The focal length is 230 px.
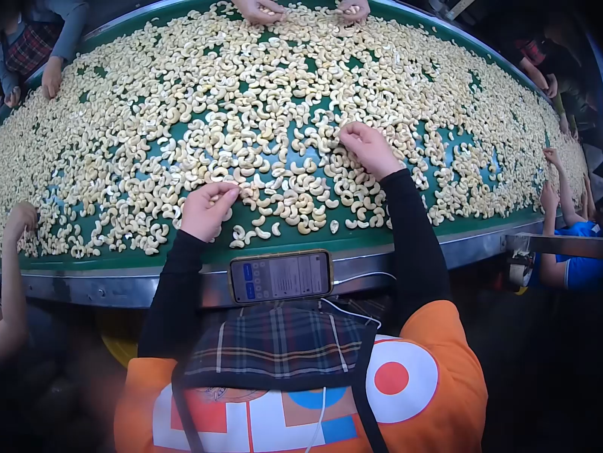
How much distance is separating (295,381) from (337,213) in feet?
0.94

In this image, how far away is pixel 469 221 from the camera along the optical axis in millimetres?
459

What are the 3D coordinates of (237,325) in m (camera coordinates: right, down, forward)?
(-0.069, 0.109, 0.233)

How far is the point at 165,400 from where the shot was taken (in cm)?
13.7

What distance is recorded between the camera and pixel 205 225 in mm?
303

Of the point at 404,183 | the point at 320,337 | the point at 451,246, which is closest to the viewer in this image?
the point at 320,337

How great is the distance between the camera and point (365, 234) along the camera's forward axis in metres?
0.42

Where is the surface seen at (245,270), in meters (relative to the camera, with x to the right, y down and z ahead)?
(-0.085, 0.067, 0.344)

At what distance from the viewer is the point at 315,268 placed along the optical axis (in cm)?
36.3

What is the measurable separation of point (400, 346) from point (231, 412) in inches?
6.77

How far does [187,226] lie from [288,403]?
25.5 centimetres

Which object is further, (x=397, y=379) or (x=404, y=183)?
(x=404, y=183)

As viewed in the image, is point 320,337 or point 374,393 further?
point 320,337

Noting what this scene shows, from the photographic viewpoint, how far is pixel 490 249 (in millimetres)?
462

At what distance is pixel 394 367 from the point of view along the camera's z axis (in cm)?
18.0

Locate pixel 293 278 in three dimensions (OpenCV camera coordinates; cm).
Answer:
(-1.1, 8.0, 35.6)

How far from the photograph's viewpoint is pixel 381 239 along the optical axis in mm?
430

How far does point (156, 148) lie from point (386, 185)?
413mm

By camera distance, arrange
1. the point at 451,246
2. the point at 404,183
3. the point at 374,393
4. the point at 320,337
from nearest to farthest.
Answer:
1. the point at 374,393
2. the point at 320,337
3. the point at 404,183
4. the point at 451,246

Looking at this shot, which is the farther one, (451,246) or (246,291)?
(451,246)

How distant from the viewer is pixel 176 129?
35.6 cm

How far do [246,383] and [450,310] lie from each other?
0.28 m

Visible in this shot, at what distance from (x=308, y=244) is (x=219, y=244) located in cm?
15.1
